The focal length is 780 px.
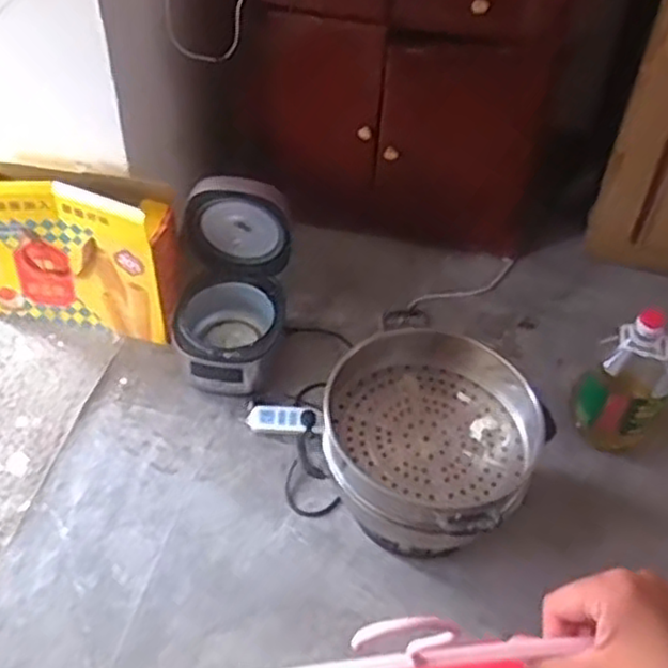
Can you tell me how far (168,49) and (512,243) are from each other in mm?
990

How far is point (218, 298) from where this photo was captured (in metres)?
1.763

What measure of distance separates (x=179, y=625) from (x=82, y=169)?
3.133ft

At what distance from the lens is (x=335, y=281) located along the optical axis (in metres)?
2.390

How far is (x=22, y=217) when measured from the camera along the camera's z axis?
161.4 cm

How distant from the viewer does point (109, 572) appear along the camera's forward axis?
1465 millimetres

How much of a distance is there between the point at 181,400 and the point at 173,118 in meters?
0.655

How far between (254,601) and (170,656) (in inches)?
6.90

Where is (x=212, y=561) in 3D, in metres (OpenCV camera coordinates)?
(-0.233, 0.430, 1.497)

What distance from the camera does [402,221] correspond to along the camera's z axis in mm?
1969

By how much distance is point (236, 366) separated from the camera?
1.641m

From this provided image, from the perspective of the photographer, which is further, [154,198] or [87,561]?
[154,198]

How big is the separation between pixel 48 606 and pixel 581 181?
1.545m

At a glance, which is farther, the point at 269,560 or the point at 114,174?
the point at 114,174

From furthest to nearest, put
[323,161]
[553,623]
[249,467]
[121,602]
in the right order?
1. [323,161]
2. [249,467]
3. [121,602]
4. [553,623]

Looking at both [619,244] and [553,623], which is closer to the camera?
[553,623]

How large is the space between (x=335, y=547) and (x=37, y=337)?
843mm

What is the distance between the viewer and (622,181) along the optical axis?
6.234 ft

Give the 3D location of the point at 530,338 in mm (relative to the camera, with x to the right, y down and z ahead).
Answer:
(462, 7, 1896)

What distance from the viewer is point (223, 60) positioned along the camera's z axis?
170.2cm

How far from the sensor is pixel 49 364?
1.751 metres

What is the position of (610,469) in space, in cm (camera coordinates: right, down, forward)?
(56.0, 27.3, 166.4)

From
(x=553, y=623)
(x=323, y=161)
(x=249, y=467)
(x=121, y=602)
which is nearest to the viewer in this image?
(x=553, y=623)
